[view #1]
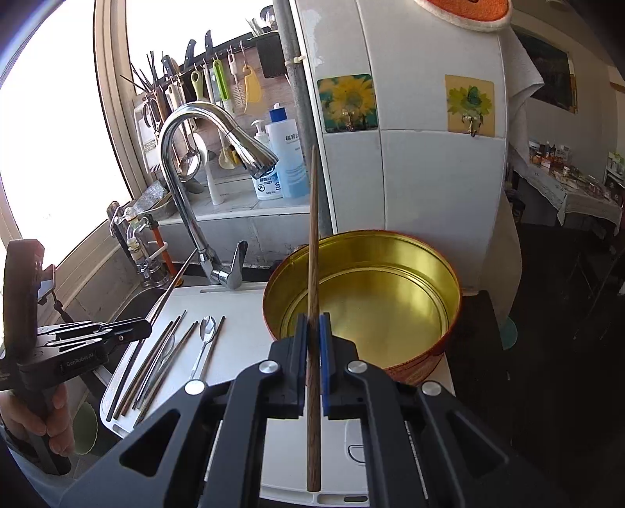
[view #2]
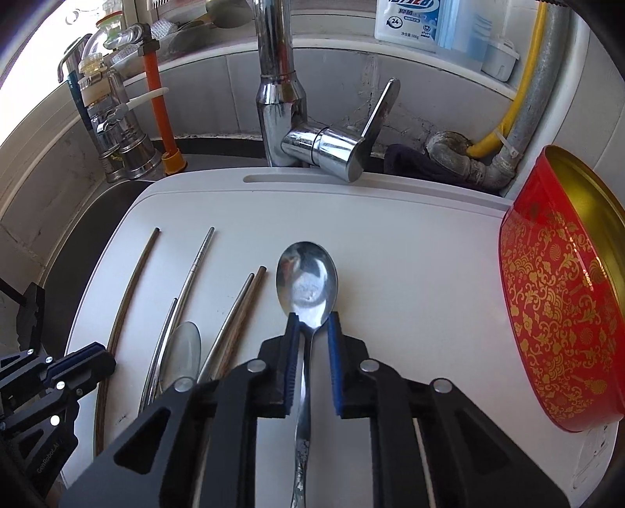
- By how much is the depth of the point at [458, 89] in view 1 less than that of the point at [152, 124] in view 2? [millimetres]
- 114 millimeters
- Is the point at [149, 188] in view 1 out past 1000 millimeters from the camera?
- no
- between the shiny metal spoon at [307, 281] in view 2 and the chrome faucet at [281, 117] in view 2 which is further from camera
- the chrome faucet
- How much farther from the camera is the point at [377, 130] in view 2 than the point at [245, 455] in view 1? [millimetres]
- 139 millimeters
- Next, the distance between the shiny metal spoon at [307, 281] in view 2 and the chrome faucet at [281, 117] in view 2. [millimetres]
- ~147 millimeters
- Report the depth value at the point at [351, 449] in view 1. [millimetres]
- ~204 millimeters
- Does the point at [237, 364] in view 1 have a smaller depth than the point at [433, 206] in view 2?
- no
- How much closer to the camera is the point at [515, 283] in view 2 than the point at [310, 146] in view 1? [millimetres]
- 230 millimeters
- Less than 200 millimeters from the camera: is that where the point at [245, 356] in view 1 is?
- no
